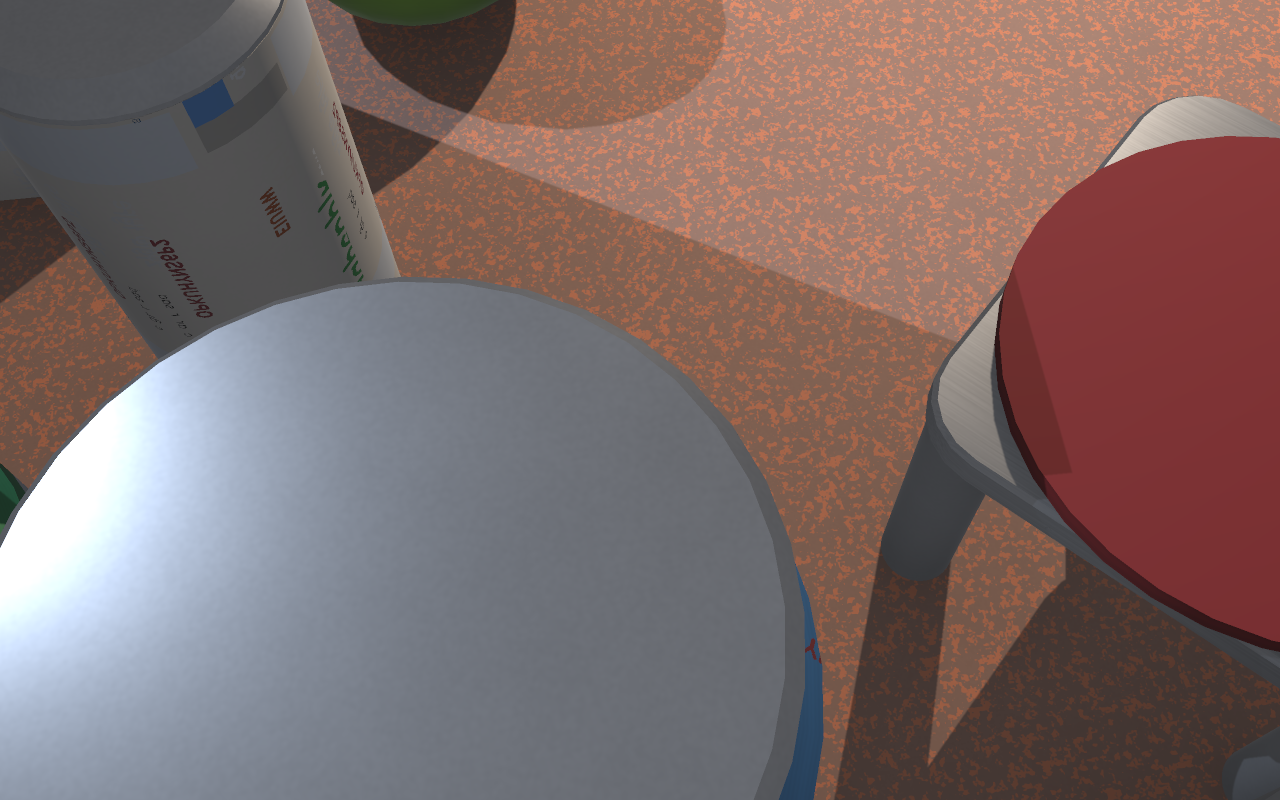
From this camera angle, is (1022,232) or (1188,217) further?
(1022,232)

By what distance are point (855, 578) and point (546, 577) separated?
6.75 inches

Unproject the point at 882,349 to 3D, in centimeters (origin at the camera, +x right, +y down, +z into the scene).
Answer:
(5.9, -1.2, 30.7)

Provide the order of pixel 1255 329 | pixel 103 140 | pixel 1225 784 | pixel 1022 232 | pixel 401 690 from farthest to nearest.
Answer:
pixel 1022 232, pixel 1225 784, pixel 1255 329, pixel 103 140, pixel 401 690

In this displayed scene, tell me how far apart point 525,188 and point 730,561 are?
0.229m

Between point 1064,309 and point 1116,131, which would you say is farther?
point 1116,131

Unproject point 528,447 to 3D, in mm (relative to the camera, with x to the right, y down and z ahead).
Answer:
(-11, 5, 126)

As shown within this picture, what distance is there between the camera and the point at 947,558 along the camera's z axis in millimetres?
270

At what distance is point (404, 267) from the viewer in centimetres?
32.2

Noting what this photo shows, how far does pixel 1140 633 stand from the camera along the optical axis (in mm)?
272

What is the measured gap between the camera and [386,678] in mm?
115

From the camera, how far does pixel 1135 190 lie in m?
0.240

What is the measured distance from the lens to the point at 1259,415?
0.216 meters

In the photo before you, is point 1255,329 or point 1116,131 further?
point 1116,131

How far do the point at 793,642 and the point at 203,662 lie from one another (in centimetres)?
5.5

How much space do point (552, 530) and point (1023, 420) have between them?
0.122 metres

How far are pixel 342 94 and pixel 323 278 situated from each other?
0.138m

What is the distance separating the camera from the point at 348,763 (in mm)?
111

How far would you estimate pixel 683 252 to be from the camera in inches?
12.69

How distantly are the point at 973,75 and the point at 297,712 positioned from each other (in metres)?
0.290

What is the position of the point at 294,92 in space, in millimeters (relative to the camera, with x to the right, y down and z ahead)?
(-55, -49, 199)

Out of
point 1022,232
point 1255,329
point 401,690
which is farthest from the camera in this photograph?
point 1022,232

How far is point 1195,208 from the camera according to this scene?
0.237m
